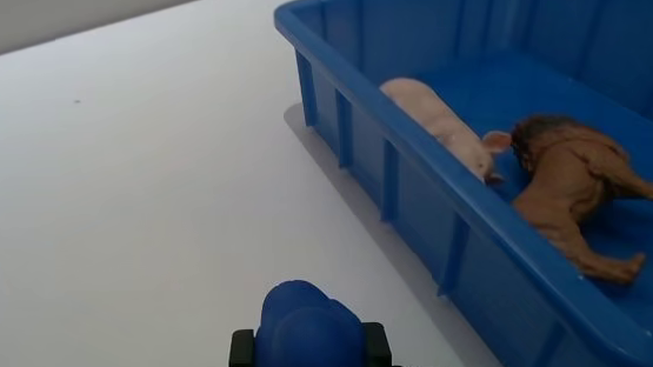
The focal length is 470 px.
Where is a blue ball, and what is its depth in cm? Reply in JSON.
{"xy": [311, 355], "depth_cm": 13.6}
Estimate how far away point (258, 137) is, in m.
0.283
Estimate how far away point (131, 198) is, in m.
0.254
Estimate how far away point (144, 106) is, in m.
0.315
